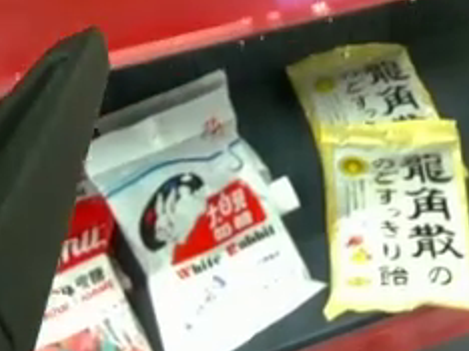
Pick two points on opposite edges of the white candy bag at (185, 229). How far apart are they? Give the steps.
Actual size ~ 11.8 cm
Opposite edges: (135, 253), (268, 192)
Size in the image = sqrt((268 - 135)**2 + (253 - 192)**2) = 146 px
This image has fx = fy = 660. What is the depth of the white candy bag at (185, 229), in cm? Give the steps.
Distance from the camera = focal length * actual size / size in the image = 660 * 11.8 / 146 = 53.3 cm
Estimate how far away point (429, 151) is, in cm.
61.4
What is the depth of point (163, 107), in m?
0.61
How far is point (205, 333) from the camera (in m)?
0.51
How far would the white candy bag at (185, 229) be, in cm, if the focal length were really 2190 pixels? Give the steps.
Distance from the camera = focal length * actual size / size in the image = 2190 * 11.8 / 146 = 177.0 cm
